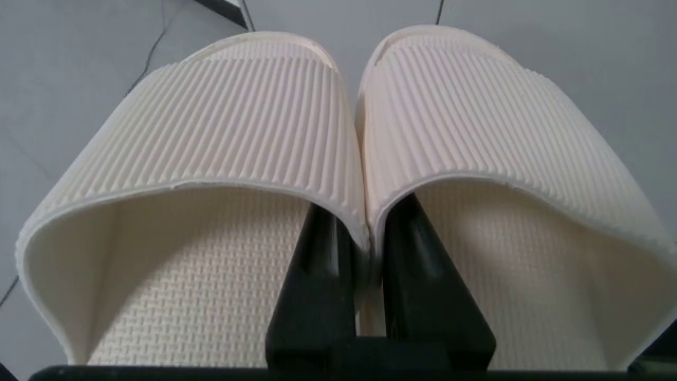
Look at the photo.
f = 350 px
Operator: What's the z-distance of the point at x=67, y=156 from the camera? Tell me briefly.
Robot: Somewhere near 917 mm.
